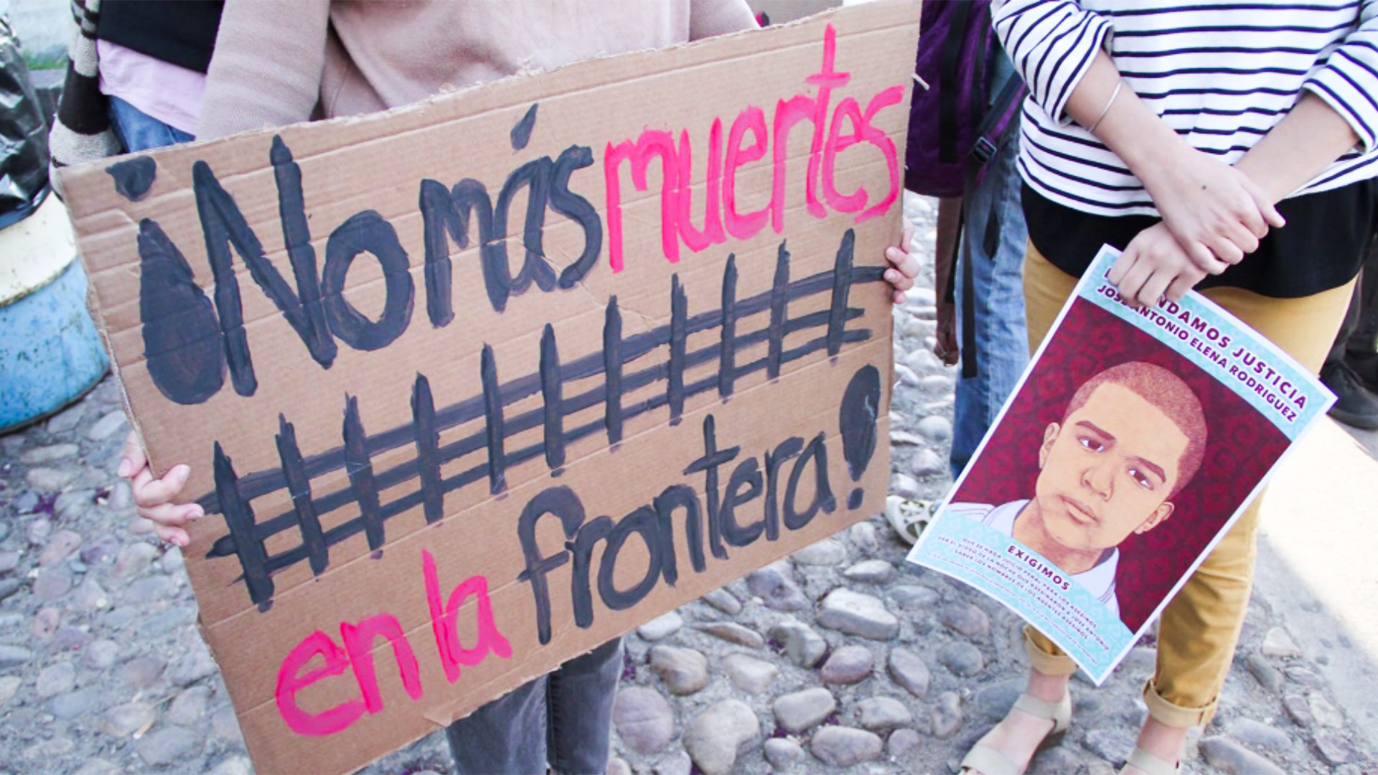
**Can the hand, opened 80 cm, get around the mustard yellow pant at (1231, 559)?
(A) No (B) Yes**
B

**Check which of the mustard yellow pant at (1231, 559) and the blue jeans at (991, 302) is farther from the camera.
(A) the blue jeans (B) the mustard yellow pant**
A

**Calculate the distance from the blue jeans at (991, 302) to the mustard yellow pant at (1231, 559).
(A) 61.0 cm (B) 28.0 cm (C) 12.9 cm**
A

